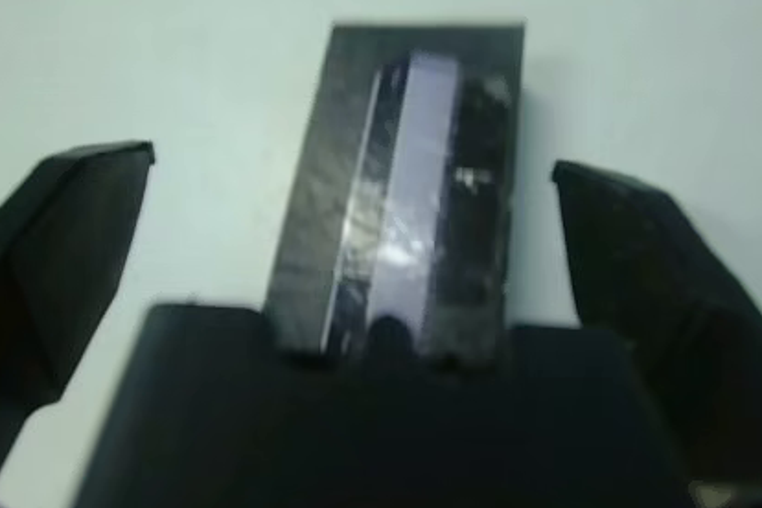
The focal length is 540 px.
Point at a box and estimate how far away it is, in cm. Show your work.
Location: (396, 229)
Edge pixels: (295, 182), (510, 198)
Apparent size = sqrt((510 - 295)^2 + (198 - 182)^2) = 216 px
Actual size ≈ 5.3 cm
Depth = focal length * actual size / apparent size = 540 * 5.3 / 216 = 13.2 cm
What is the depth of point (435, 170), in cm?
13.2
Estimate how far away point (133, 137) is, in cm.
19.5
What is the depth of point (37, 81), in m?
0.218
